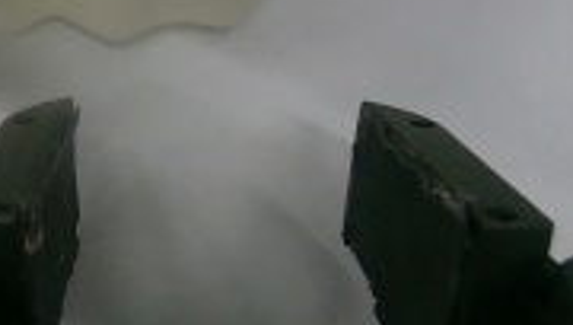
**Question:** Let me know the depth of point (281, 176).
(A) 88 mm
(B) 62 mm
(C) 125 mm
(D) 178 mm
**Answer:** C

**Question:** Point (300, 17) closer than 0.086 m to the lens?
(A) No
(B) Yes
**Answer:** A

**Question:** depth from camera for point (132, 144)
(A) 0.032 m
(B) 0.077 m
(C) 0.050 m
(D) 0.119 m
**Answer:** D

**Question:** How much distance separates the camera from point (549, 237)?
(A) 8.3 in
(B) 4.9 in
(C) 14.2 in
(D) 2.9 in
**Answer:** D

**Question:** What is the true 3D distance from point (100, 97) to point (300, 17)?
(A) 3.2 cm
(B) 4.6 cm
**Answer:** B

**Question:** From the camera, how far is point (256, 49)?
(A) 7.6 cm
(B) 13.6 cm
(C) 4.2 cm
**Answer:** B

